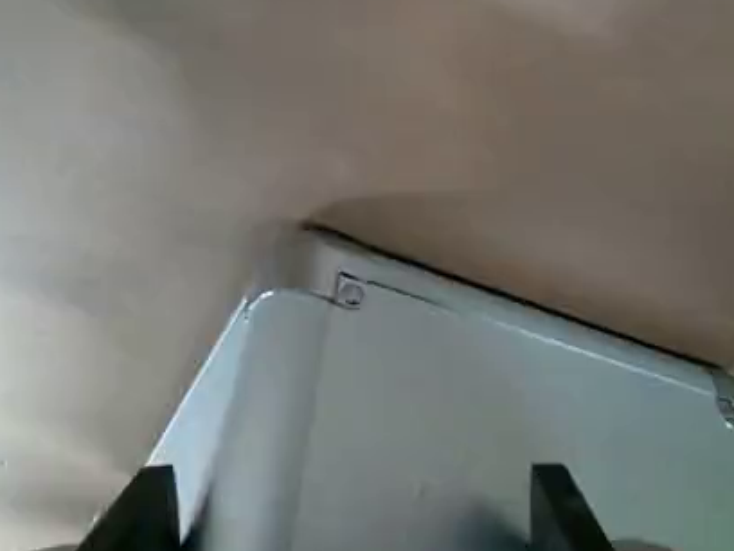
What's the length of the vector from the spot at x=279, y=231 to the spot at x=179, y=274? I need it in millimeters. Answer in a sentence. The distance is about 39 millimeters.
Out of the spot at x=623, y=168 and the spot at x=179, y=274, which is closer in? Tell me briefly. Going with the spot at x=623, y=168.
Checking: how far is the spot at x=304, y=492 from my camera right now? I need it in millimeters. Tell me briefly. About 135 millimeters from the camera.
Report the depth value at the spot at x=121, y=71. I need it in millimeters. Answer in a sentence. The spot at x=121, y=71 sits about 143 millimeters away.
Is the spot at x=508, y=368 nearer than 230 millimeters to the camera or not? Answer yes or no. Yes.
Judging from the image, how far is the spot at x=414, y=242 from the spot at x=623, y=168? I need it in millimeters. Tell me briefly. roughly 55 millimeters
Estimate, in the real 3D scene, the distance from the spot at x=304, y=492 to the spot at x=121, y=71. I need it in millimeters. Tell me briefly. Somewhere around 92 millimeters.
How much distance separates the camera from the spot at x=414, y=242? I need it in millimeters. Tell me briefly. Estimated at 181 millimeters.
